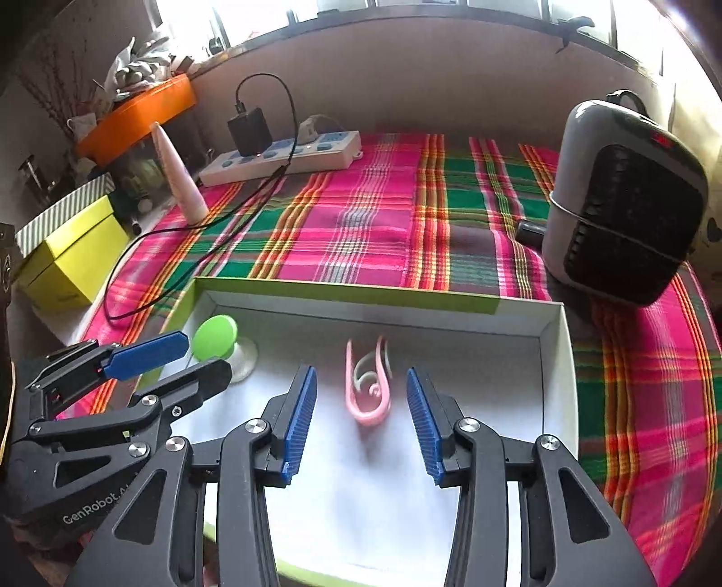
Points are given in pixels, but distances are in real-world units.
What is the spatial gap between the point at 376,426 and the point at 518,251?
0.161m

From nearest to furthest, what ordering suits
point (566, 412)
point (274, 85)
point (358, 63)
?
point (566, 412) → point (358, 63) → point (274, 85)

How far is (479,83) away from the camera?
29.4 centimetres

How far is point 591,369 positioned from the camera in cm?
12.5

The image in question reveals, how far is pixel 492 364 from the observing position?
5.56 inches

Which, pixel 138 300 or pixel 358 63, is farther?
pixel 358 63

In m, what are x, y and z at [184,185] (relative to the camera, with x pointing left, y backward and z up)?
(0.208, -0.263, 0.139)

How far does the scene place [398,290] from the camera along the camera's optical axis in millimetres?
141

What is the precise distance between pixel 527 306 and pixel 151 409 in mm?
175

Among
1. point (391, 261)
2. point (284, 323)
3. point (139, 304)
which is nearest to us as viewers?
point (284, 323)

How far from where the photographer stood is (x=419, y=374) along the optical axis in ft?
0.355

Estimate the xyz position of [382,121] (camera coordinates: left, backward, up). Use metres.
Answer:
(-0.039, -0.387, 0.298)

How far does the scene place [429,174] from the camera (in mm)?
275

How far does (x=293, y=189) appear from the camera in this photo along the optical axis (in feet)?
0.977

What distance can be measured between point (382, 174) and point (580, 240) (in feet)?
0.725

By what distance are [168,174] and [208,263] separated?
139 millimetres

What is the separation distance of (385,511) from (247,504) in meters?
0.091

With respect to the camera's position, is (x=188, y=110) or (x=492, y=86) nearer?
(x=492, y=86)

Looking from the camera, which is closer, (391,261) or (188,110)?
(391,261)

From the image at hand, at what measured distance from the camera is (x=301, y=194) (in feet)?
0.932

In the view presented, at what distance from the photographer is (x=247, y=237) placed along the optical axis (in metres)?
0.255

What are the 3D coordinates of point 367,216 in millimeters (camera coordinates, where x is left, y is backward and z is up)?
(-8, -239, 76)

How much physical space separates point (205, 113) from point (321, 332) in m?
0.546
